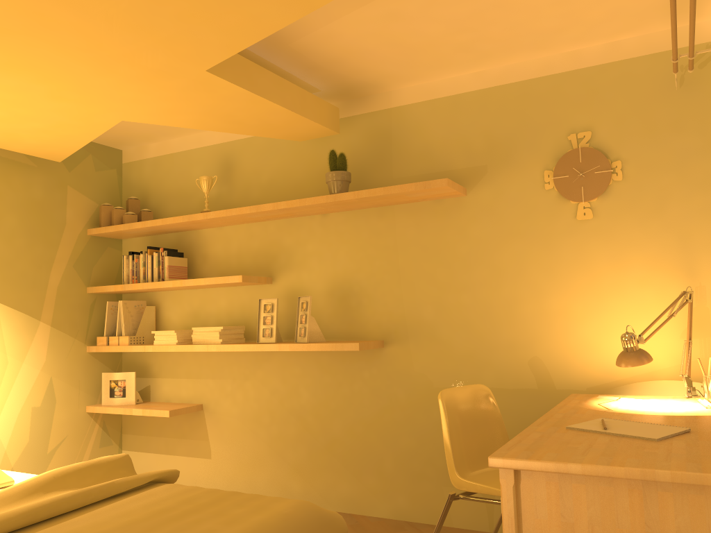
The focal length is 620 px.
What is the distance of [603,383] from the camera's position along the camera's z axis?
9.55 feet

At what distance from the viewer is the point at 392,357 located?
3.43 m

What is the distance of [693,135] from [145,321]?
3.40 m

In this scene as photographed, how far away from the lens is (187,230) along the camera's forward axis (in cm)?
416

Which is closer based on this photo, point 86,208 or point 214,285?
point 214,285

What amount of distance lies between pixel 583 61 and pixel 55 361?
3.58 metres

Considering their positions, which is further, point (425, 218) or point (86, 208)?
point (86, 208)

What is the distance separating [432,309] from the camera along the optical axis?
3337 millimetres

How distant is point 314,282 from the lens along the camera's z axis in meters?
3.70

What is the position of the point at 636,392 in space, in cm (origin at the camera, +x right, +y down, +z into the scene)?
(130, 58, 284)

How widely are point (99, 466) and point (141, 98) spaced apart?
1672 mm

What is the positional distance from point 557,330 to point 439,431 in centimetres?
83

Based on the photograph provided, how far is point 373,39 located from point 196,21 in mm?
987

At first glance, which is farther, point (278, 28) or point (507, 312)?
point (507, 312)

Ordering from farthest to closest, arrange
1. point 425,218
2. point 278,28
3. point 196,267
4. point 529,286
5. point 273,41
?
point 196,267, point 425,218, point 529,286, point 273,41, point 278,28

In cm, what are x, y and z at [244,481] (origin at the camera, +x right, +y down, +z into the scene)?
(-70, 135, 386)

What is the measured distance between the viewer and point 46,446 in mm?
3862

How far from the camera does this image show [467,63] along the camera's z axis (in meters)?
3.19

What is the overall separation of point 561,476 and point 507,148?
1.99 m

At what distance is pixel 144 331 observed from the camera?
4.15 metres

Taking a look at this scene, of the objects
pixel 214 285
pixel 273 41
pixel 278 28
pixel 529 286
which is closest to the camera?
pixel 278 28

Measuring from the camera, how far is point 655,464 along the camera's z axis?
4.94 ft

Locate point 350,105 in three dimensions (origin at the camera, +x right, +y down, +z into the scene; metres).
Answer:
(-0.03, -0.96, 3.66)
